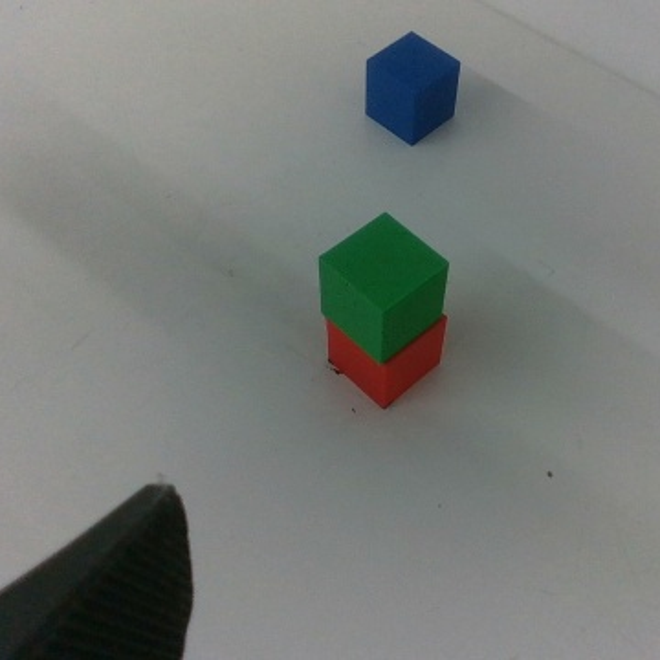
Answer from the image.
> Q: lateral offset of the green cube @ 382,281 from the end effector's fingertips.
1.5 centimetres to the left or so.
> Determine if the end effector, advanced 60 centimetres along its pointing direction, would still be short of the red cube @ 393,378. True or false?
False.
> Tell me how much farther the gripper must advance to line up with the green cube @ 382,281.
30.8 centimetres along the approach axis.
